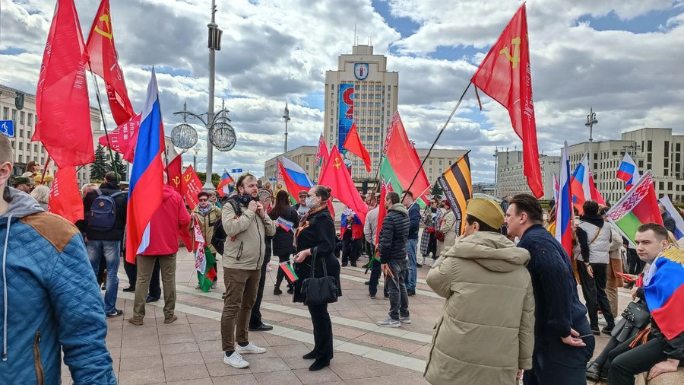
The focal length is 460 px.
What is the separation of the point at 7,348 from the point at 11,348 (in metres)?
0.01

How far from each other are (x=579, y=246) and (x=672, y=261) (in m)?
3.38

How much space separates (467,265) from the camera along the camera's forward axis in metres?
2.85

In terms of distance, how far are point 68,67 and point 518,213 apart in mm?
5056

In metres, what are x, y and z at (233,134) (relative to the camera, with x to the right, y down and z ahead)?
(-3.59, -1.93, 15.30)

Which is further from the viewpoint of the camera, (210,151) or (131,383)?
(210,151)

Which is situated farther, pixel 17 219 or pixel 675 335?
pixel 675 335

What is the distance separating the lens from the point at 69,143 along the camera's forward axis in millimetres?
5066

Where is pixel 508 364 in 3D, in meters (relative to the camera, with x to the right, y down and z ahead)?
(1.02, 1.05, 2.82)

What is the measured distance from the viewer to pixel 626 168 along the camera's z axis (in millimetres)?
14016

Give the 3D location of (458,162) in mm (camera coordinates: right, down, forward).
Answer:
(2095, -539, 8289)

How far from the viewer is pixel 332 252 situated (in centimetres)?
499

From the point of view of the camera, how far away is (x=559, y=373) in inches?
122

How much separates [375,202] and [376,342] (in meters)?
6.36

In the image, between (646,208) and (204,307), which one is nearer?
(646,208)

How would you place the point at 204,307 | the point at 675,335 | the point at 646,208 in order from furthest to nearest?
the point at 204,307 > the point at 646,208 > the point at 675,335

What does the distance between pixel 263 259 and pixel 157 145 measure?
1.90m

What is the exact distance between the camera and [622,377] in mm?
3568

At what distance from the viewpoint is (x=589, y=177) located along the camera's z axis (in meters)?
13.0

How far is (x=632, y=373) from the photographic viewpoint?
352cm

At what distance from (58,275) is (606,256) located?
272 inches

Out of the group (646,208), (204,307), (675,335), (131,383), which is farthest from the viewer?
(204,307)

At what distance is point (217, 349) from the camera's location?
5.31 metres
